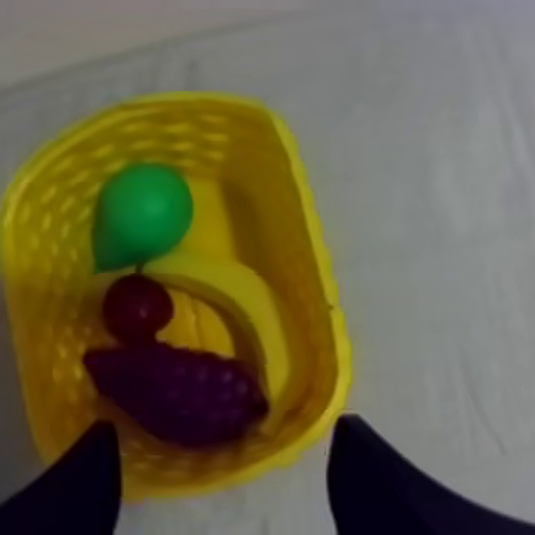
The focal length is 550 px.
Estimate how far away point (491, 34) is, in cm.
40.8
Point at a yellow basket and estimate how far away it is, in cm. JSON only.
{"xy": [39, 369], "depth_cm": 32.3}
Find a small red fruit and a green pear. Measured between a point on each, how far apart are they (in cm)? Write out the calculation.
Small red fruit: at (137, 305), depth ≈ 37.7 cm
Green pear: at (144, 214), depth ≈ 37.7 cm
Gap across the image ≈ 6.3 cm
Depth gap = 37.7 - 37.7 = 0.0 cm
Straight-line distance = √(gap across the image² + depth gap²) = √(6.3² + 0.0²) = 6.3 cm
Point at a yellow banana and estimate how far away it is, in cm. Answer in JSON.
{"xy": [234, 305], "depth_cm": 38.3}
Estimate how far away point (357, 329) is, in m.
0.398
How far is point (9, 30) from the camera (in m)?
0.411
